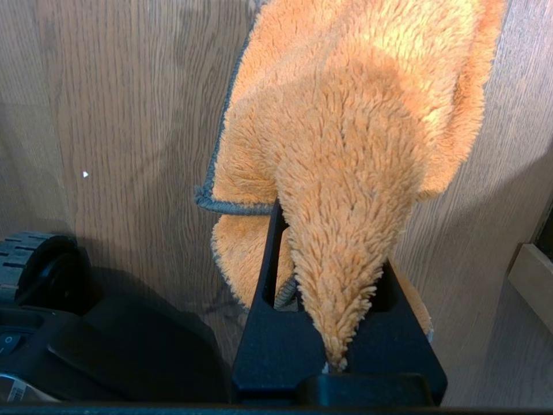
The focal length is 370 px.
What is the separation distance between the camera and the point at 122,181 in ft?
1.58

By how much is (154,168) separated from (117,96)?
0.09 metres

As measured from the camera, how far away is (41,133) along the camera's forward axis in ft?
1.52

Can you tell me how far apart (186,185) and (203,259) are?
0.372 feet

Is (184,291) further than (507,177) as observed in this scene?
Yes

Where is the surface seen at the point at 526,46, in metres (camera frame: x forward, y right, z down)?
(0.373, 0.265, -0.170)

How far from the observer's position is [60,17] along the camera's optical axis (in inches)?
15.82

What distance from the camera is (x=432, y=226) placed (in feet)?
1.53

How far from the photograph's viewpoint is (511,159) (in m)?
0.42

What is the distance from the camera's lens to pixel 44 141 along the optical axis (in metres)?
0.47

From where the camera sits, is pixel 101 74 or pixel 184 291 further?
pixel 184 291

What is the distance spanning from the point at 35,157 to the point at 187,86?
0.765ft

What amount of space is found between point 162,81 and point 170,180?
12.2 cm

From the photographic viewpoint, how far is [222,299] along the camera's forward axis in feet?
1.80

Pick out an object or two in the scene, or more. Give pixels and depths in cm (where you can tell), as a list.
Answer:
- wheel [21, 260]: 43.4 cm
- orange cloth [355, 116]
- floor [118, 116]: 44.2 cm

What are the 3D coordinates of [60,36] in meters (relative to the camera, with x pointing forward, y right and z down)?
(0.410, -0.241, -0.192)

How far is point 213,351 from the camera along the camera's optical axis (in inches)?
22.50

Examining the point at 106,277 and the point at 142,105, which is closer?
the point at 142,105
